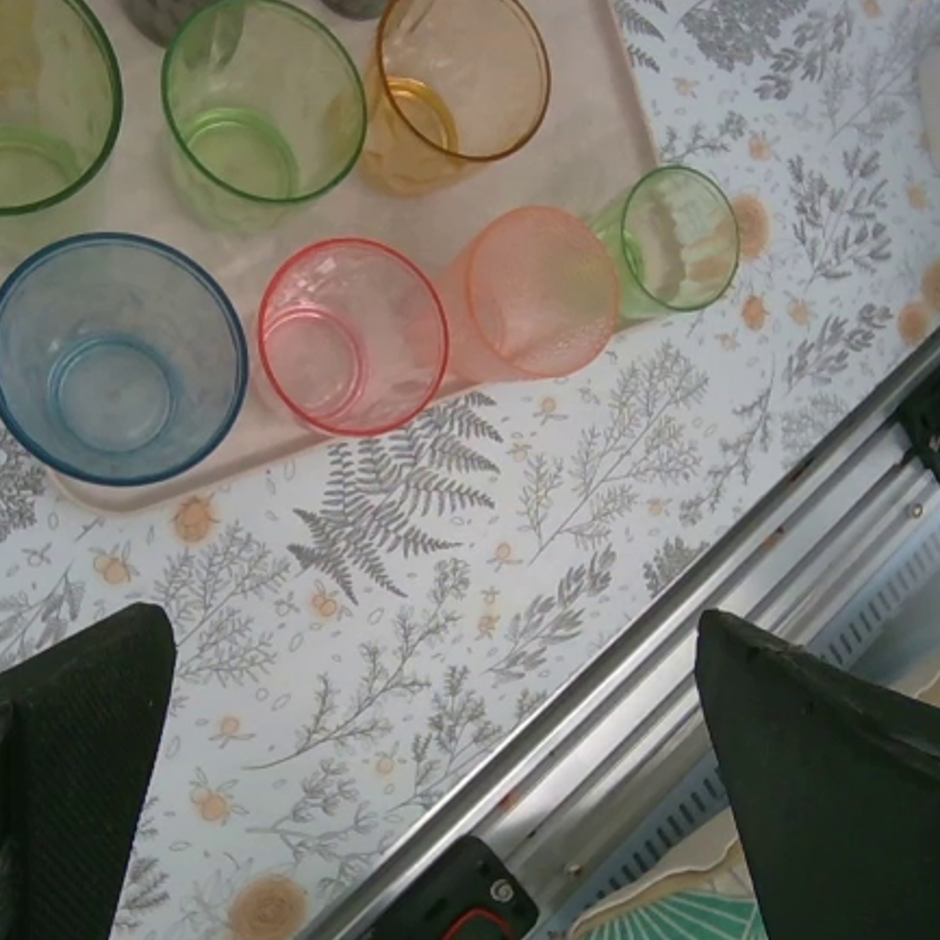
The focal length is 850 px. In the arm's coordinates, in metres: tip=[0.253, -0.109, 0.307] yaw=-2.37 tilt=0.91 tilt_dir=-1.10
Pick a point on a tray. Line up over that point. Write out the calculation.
Tray: at (593, 148)
Going straight down, the gripper lands at: (229, 545)
Offset right in the image ≈ 0.210 m
Offset up in the image ≈ 0.230 m
Image right, in the arm's axes = (cos(yaw), sin(yaw)) = (cos(-2.37), sin(-2.37)) = (-0.717, -0.697)
Image up, in the arm's axes = (-sin(yaw), cos(yaw)) = (0.697, -0.717)
Move = offset right × image right + offset up × image up = 0.210 × (-0.717, -0.697) + 0.230 × (0.697, -0.717) = (0.010, -0.311) m
New position = tip + move = (0.253, -0.109) + (0.010, -0.311) = (0.263, -0.420) m
Length of the move = √(0.010² + (-0.311)²) = 0.311 m
Already lined up (within 0.02 m)? 0.311 ≥ 0.02, so no
